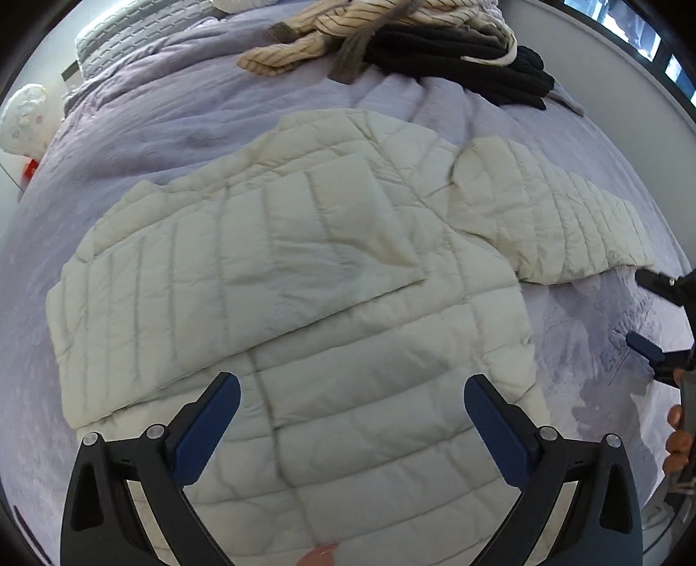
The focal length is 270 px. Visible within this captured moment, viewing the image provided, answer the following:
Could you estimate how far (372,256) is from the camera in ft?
0.58

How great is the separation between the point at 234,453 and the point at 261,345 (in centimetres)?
7.6

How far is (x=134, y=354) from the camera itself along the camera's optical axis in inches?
6.01

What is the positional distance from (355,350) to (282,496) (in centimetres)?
10.7

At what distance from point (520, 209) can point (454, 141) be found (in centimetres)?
13.6

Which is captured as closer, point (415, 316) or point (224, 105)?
point (415, 316)

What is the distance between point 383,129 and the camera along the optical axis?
23.3 centimetres

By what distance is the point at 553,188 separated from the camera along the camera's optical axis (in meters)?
0.20

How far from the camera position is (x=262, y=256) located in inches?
6.96

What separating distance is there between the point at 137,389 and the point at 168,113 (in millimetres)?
497

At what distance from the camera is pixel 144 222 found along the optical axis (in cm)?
21.1

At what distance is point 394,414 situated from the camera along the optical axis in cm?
14.9

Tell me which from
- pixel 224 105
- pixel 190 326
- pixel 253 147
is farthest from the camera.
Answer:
pixel 224 105

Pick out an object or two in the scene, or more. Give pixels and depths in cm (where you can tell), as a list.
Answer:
- striped beige garment (330, 31)
- grey quilted headboard (130, 34)
- lavender bedspread (152, 109)
- cream quilted jacket (304, 270): 17.3 cm

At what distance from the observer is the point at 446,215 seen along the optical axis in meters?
0.19

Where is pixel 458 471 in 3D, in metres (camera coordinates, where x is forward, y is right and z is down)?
(0.134, 0.069, 0.113)

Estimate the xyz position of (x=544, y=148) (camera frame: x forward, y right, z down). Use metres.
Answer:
(0.284, 0.297, -0.221)
